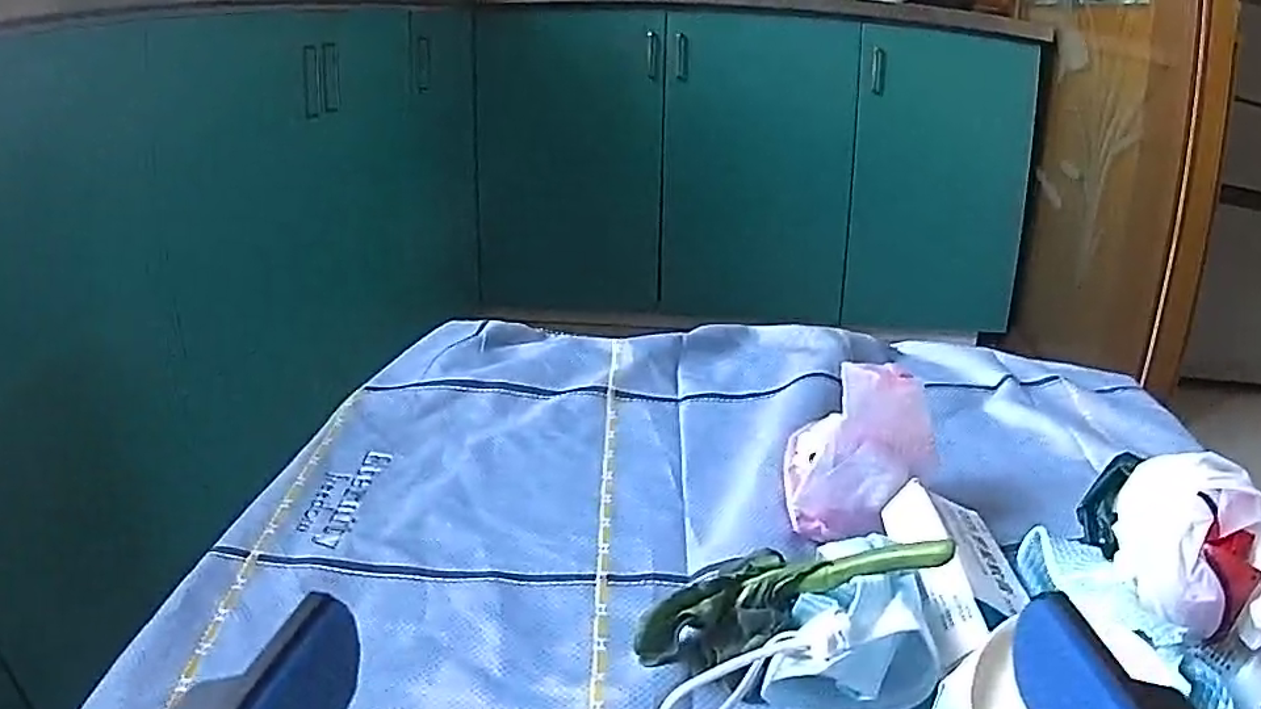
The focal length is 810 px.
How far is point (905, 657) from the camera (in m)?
0.243
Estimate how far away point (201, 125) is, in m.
0.720
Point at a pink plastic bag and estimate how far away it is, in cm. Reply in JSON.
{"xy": [854, 451], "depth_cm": 33.9}
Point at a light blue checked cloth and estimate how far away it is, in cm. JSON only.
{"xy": [480, 687], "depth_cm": 26.5}
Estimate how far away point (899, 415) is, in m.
0.349
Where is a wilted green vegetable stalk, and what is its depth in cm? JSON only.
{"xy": [769, 595], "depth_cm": 27.6}
